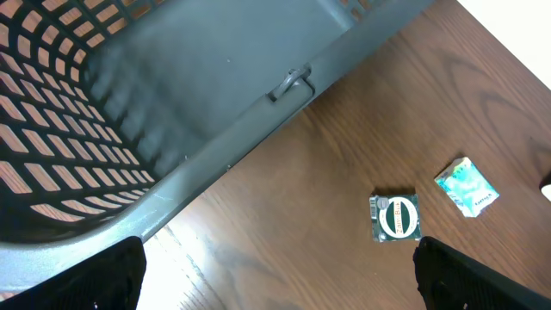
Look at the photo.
Horizontal direction for moving the pale teal wipes pack to the grey basket seen at 139,108? (left/right)
Left
Seen in the photo, is the grey basket seen at 139,108 positioned left or right of the green packet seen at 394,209?
Left
Is the pale teal wipes pack more than 8 cm in width?
No
In the displayed image, does the pale teal wipes pack lie down or up relative to the grey basket seen at 139,108?
Down
Does the green packet exceed the width that fits between gripper fingers opened to 3.4 cm?
Yes
